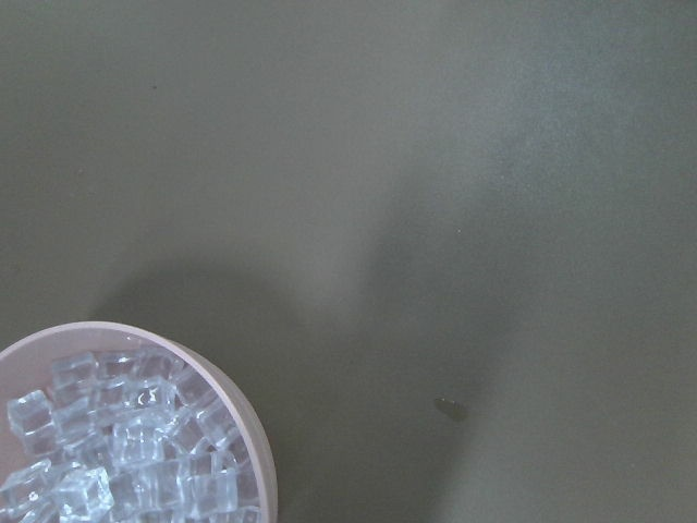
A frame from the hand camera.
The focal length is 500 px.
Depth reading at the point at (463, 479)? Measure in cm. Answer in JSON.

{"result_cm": 31.4}

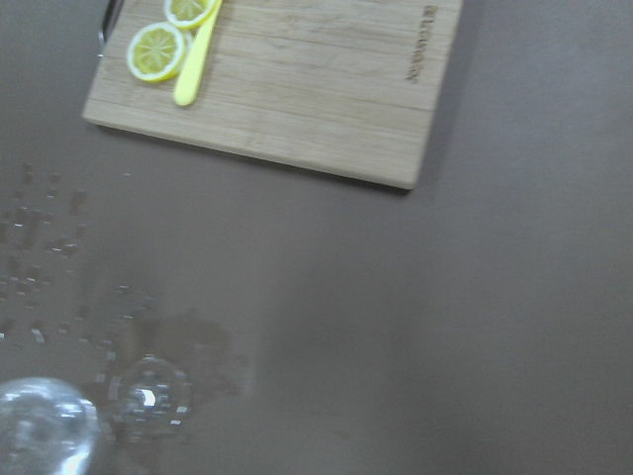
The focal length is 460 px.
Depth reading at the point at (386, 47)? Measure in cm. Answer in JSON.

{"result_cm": 39.0}

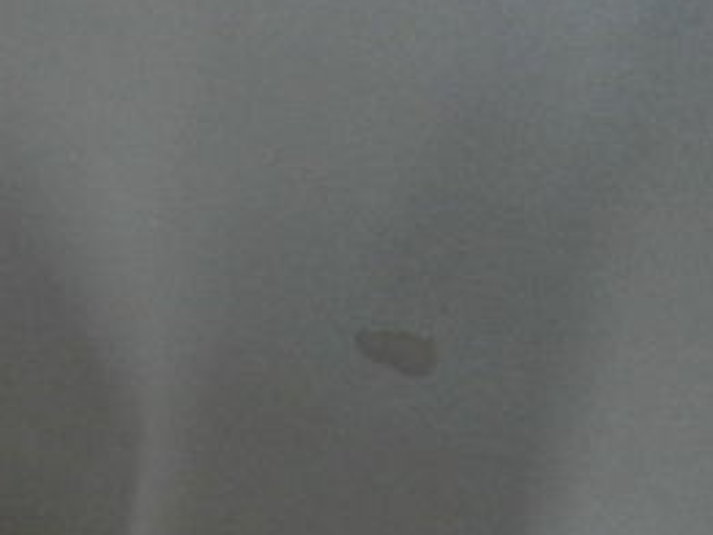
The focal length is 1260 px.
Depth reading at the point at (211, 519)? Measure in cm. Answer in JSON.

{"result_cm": 33.0}

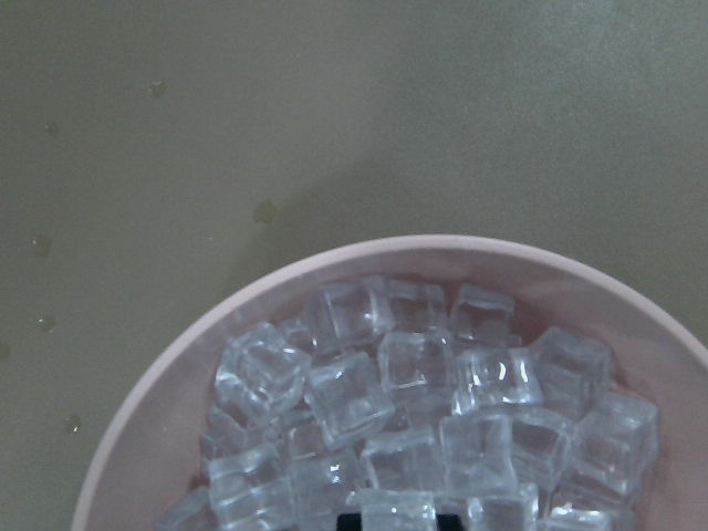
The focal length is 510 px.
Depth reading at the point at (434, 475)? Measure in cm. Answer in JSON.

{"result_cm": 16.9}

